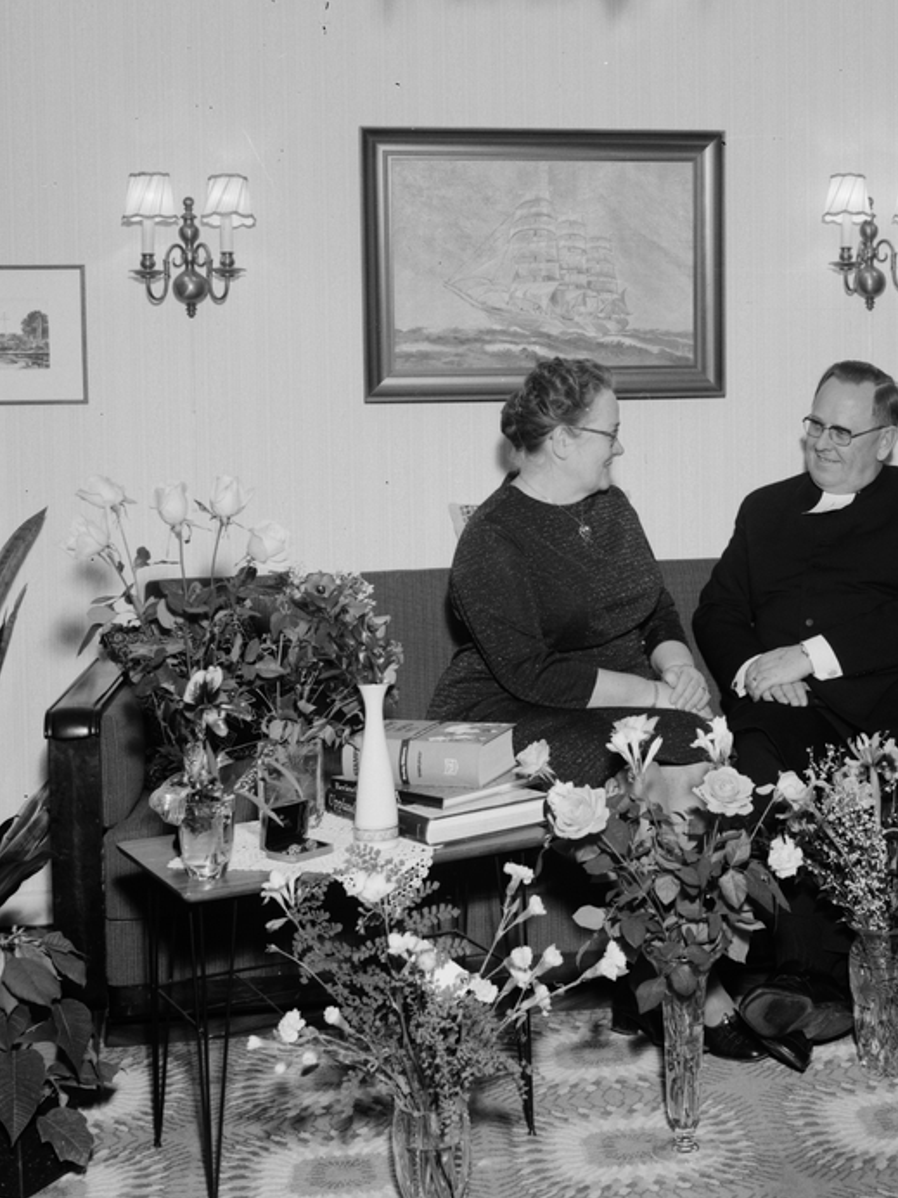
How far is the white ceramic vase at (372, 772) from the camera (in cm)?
303.5
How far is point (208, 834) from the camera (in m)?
2.955
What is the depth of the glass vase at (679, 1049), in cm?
315.1
